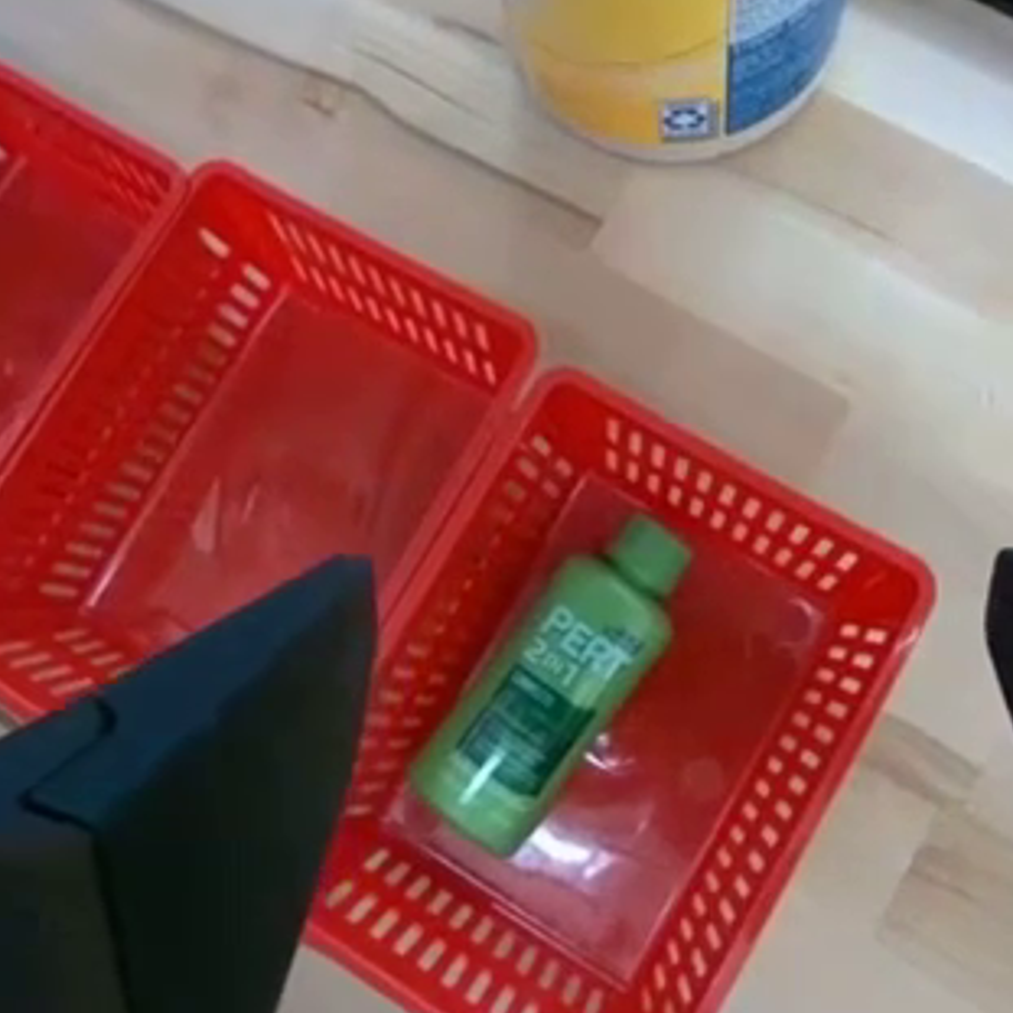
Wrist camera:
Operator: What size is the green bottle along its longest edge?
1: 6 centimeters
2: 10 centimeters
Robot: 2
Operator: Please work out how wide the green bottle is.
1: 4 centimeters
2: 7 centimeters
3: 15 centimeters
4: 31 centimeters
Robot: 1
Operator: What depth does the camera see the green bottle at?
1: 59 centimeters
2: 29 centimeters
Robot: 2
